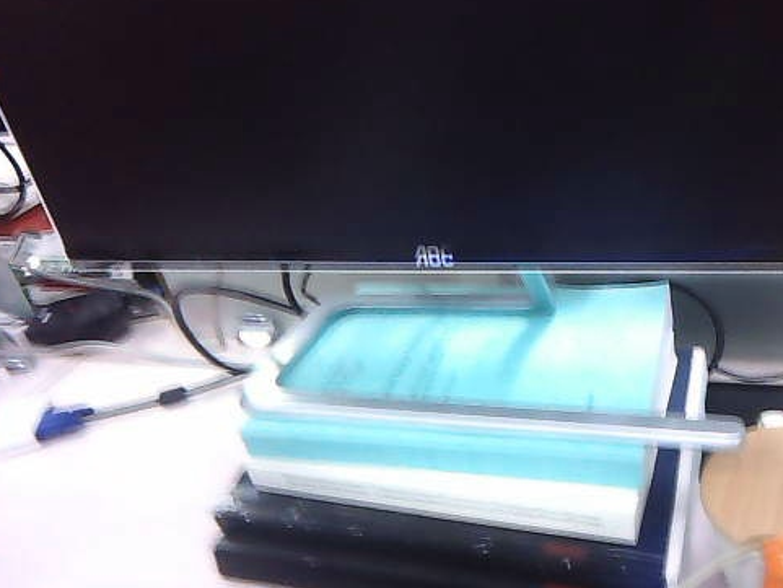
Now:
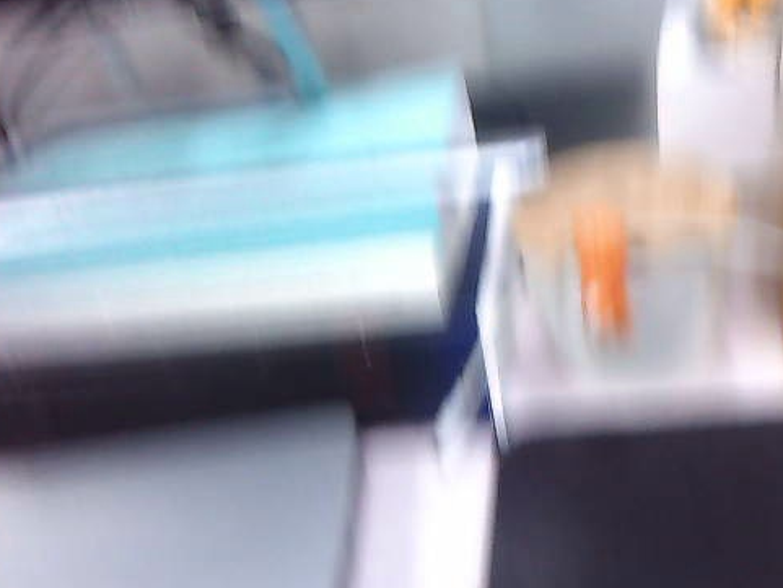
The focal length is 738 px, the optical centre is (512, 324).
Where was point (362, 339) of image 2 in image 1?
[567, 570]
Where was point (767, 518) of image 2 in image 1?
out of view
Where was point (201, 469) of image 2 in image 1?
out of view
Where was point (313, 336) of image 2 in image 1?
[528, 558]
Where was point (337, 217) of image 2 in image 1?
[560, 465]
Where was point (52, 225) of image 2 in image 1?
[343, 431]
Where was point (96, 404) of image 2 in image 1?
[357, 572]
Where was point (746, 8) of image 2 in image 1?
out of view
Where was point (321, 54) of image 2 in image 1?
hidden
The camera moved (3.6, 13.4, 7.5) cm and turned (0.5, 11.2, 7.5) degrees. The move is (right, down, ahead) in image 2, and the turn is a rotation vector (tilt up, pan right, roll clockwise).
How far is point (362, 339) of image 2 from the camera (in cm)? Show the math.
Match in image 1: (567, 570)
Lens distortion: small
Without the rotation = (567, 570) rotated by (-0.5, -11.2, -7.5) degrees = (455, 577)
Shift in y = 577 - 339 = 238 px
Pixels from centre = 577 - 324 = 253 px
Depth = (focal length * move down - pixels from centre * move ahead) / shift = (738 * 13.4 - 253 * 7.5) / 238 = (9889.2 - 1897.5) / 238 = 7991.7 / 238 = 33.6 cm
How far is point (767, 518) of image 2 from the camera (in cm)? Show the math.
Match in image 1: out of view, so can't triangulate
Depth by eye ≈ 27.3 cm
